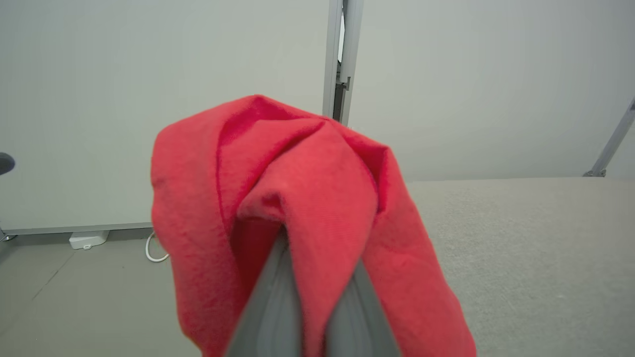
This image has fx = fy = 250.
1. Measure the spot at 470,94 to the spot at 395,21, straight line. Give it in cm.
31.0 centimetres
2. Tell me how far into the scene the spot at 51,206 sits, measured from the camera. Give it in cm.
64.0 centimetres
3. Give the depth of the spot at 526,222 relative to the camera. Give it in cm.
32.7 centimetres
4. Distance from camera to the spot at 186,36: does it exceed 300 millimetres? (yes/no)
Yes
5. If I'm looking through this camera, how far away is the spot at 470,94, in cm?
68.2 centimetres
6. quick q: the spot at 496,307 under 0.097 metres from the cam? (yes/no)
No
